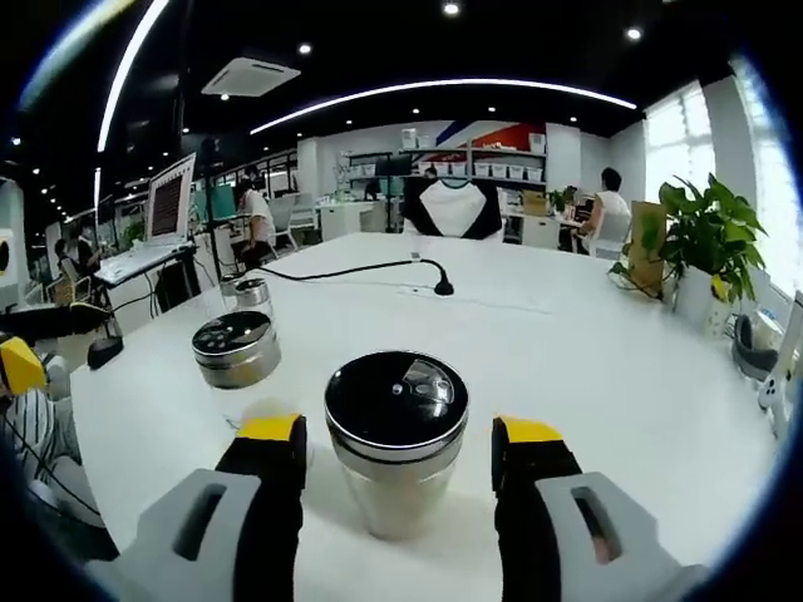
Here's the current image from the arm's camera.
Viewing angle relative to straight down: 66°
